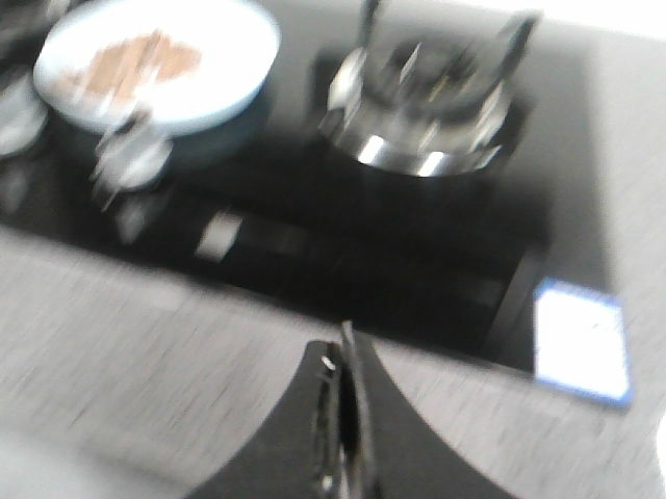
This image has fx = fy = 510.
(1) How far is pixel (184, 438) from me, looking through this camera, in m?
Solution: 0.236 m or so.
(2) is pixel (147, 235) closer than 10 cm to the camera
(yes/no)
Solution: No.
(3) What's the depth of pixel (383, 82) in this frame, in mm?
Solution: Looks like 402 mm.
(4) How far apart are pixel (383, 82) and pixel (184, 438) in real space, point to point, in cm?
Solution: Best guess: 29.1 cm.
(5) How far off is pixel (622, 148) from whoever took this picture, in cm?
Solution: I'd say 43.2 cm.
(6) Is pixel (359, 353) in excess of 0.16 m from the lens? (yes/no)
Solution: No.
